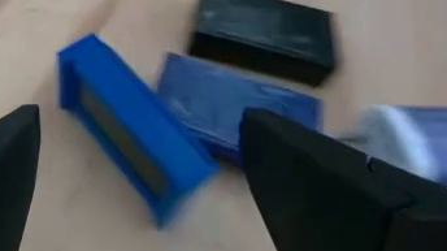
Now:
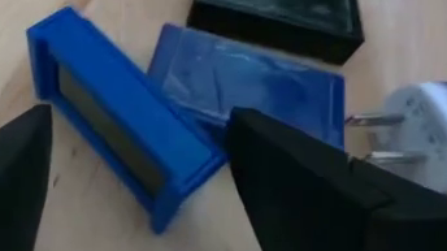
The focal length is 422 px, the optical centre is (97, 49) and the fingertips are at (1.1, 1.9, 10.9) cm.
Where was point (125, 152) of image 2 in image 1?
[137, 163]
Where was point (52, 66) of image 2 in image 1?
[76, 87]
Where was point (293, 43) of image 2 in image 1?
[278, 69]
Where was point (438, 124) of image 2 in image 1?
[396, 142]
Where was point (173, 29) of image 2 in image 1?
[177, 57]
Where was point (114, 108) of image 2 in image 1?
[129, 124]
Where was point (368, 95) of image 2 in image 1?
[341, 116]
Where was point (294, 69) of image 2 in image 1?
[278, 93]
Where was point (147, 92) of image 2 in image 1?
[157, 111]
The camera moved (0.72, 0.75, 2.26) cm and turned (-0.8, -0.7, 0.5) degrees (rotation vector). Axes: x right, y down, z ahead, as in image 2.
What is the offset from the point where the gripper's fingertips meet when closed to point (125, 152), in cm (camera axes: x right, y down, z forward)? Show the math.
In image 1: (137, 163)
Lens distortion: small
Corrected for the turn = (137, 163) rotated by (0.8, 0.7, -0.5) degrees = (143, 156)
Disparity in x = 143 - 125 = 18 px
Pixels from centre = 143 - 97 = 46 px
Depth = (focal length * move right - pixels from centre * move ahead) / disparity = (422 * 0.72 - 46 * 2.26) / 18 = (303.84 - 103.96) / 18 = 199.88 / 18 = 11.1 cm
Right of the camera = (x - centre x) * depth / focal length = (125 - 97) * 11.1 / 422 = 0.7 cm
Down from the camera = (y - centre y) * depth / focal length = (152 - 49) * 11.1 / 422 = 2.7 cm
Offset = (right, down, depth) - fingertips = (0.7, 2.7, 11.1) - (1.1, 1.9, 10.9) = (-0.4, 0.8, 0.2) cm
Between the fingers? yes
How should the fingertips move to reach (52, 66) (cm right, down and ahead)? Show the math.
In image 1: (76, 87)
Lens distortion: small
Corrected for the turn = (76, 87) rotated by (0.8, 0.7, -0.5) degrees = (81, 81)
Disparity in x = 81 - 52 = 29 px
Pixels from centre = 81 - 97 = -16 px
Depth = (focal length * move right - pixels from centre * move ahead) / disparity = (422 * 0.72 - (-16) * 2.26) / 29 = (303.84 - (-36.16)) / 29 = 340 / 29 = 11.7 cm
Right of the camera = (x - centre x) * depth / focal length = (52 - 97) * 11.7 / 422 = -1.2 cm
Down from the camera = (y - centre y) * depth / focal length = (66 - 49) * 11.7 / 422 = 0.5 cm
Offset = (right, down, depth) - fingertips = (-1.2, 0.5, 11.7) - (1.1, 1.9, 10.9) = (-2.3, -1.4, 0.8) cm
Between the fingers? maybe
